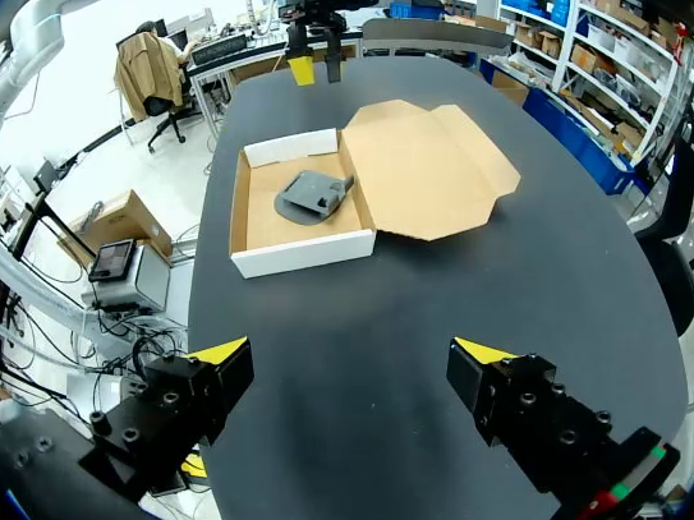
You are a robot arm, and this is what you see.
(1) What's the 3D distance the spot at pixel (390, 239) to the spot at pixel (560, 228)?
A. 25.2 centimetres B. 11.6 centimetres C. 7.9 centimetres D. 17.1 centimetres
Solution: A. 25.2 centimetres
(2) Estimate the distance from the camera to the spot at pixel (421, 76).
A. 108.9 centimetres B. 57.3 centimetres
Solution: B. 57.3 centimetres
(3) How much further from the camera does the spot at pixel (156, 351) appear to be than the spot at pixel (390, 239)?
A. 27.9 centimetres B. 53.8 centimetres
Solution: B. 53.8 centimetres
(4) From the camera's point of view, which is nearer: the spot at pixel (373, 253) or the spot at pixel (441, 389)?
A. the spot at pixel (441, 389) B. the spot at pixel (373, 253)
Solution: A. the spot at pixel (441, 389)
(5) What's the camera's distance to the spot at pixel (560, 228)?
A. 134.2 centimetres B. 28.9 centimetres C. 62.2 centimetres
Solution: B. 28.9 centimetres
(6) If I'm looking through this camera, how far away is the spot at pixel (504, 64)?
A. 193.1 centimetres B. 323.4 centimetres
Solution: A. 193.1 centimetres
(7) Between the spot at pixel (441, 389) and the spot at pixel (156, 351), what's the distance?
A. 231.3 centimetres B. 494.9 centimetres C. 108.1 centimetres
Solution: C. 108.1 centimetres
